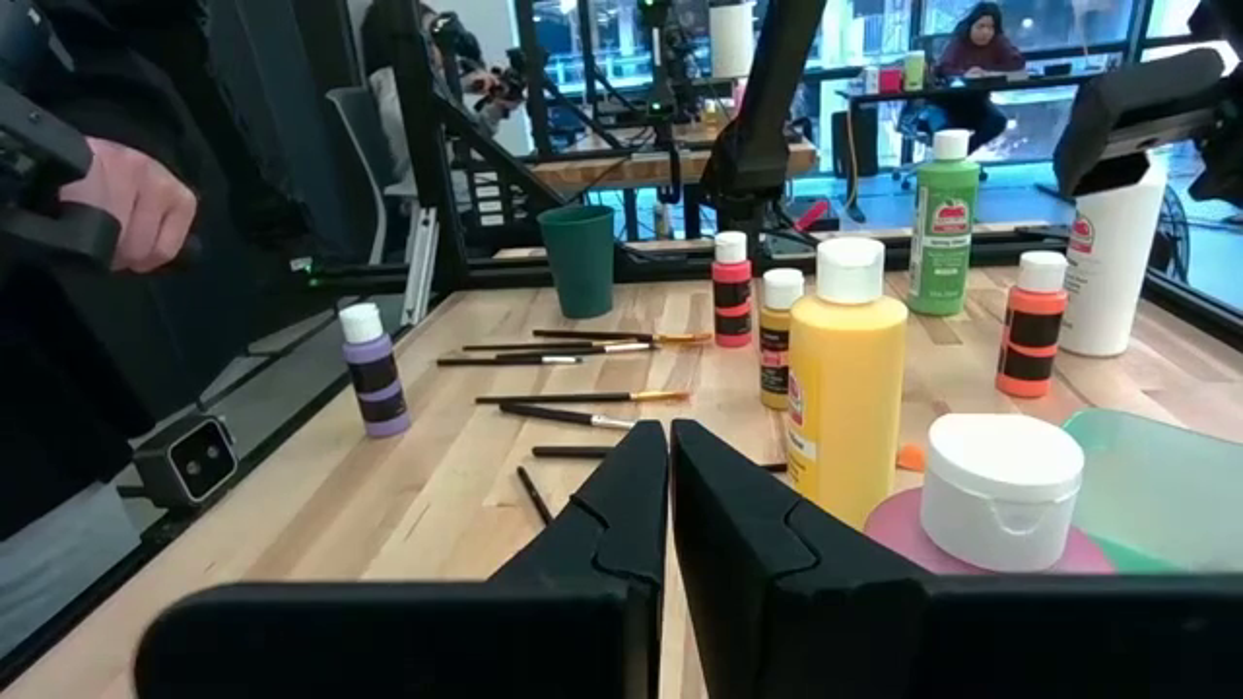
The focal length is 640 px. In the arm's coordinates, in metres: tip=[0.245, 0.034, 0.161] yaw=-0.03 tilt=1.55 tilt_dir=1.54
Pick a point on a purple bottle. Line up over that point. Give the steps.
Purple bottle: pixel (369, 346)
Where the gripper would land: below the picture
Offset right in the picture ~ -0.204 m
Offset up in the picture ~ 0.330 m
Picture right, in the arm's axes = (cos(yaw), sin(yaw)) = (cos(-0.03), sin(-0.03)) = (1.000, -0.030)
Picture up, in the arm's axes = (-sin(yaw), cos(yaw)) = (0.030, 1.000)
Move = offset right * picture right + offset up * picture up = -0.204 * (1.000, -0.030) + 0.330 * (0.030, 1.000) = (-0.194, 0.336) m
Goal = tip + move = (0.245, 0.034) + (-0.194, 0.336) = (0.051, 0.370) m
Distance to move = sqrt((-0.194)**2 + 0.336**2) = 0.388 m
Lined up to begin with (within 0.02 m)? 0.388 >= 0.02, so no
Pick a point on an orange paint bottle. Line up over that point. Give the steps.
Orange paint bottle: pixel (1038, 294)
Where the gripper would land: below the picture
Offset right in the picture ~ 0.260 m
Offset up in the picture ~ 0.310 m
Picture right, in the arm's axes = (cos(yaw), sin(yaw)) = (cos(-0.03), sin(-0.03)) = (1.000, -0.030)
Picture up, in the arm's axes = (-sin(yaw), cos(yaw)) = (0.030, 1.000)
Move = offset right * picture right + offset up * picture up = 0.260 * (1.000, -0.030) + 0.310 * (0.030, 1.000) = (0.269, 0.302) m
Goal = tip + move = (0.245, 0.034) + (0.269, 0.302) = (0.514, 0.336) m
Distance to move = sqrt(0.269**2 + 0.302**2) = 0.404 m
Lined up to begin with (within 0.02 m)? 0.404 >= 0.02, so no
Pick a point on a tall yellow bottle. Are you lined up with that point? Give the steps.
Tall yellow bottle: pixel (847, 321)
Where the gripper would land: below the picture
Offset right in the picture ~ 0.079 m
Offset up in the picture ~ 0.149 m
Picture right, in the arm's axes = (cos(yaw), sin(yaw)) = (cos(-0.03), sin(-0.03)) = (1.000, -0.030)
Picture up, in the arm's axes = (-sin(yaw), cos(yaw)) = (0.030, 1.000)
Move = offset right * picture right + offset up * picture up = 0.079 * (1.000, -0.030) + 0.149 * (0.030, 1.000) = (0.083, 0.147) m
Goal = tip + move = (0.245, 0.034) + (0.083, 0.147) = (0.328, 0.181) m
Distance to move = sqrt(0.083**2 + 0.147**2) = 0.169 m
Lined up (within 0.02 m)? 0.169 >= 0.02, so no
